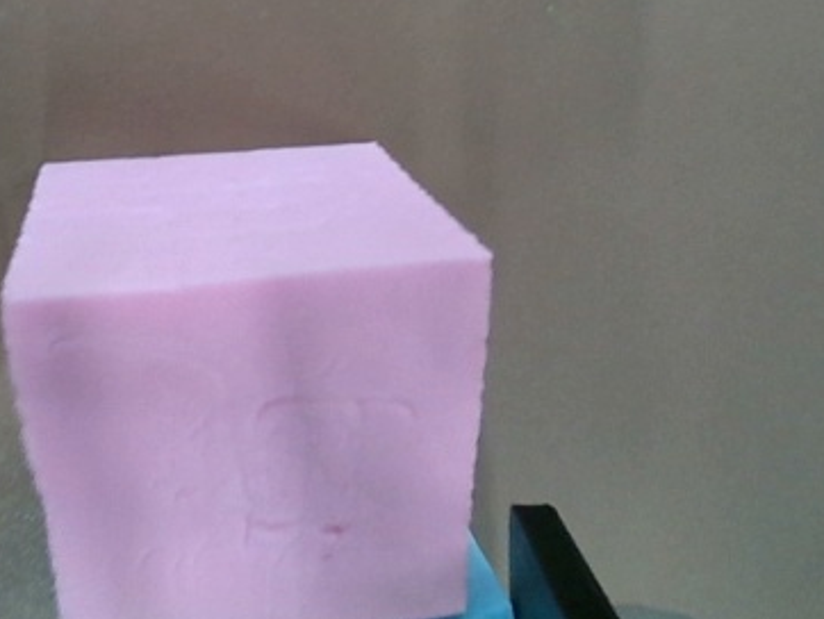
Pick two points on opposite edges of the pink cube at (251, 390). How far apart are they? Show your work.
Actual size ≈ 5.9 cm
Edge pixels: (23, 426), (484, 355)
Apparent size = √((484 − 23)² + (426 − 355)²) = 466 px
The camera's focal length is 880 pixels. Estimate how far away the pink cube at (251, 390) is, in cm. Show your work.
Depth = focal length × actual size ÷ apparent size = 880 × 5.9 ÷ 466 = 11.1 cm
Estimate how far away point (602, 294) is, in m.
0.191
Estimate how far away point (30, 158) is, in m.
0.159
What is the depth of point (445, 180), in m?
0.176
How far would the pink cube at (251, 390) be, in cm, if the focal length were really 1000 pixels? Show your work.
Depth = focal length × actual size ÷ apparent size = 1000 × 5.9 ÷ 466 = 12.7 cm
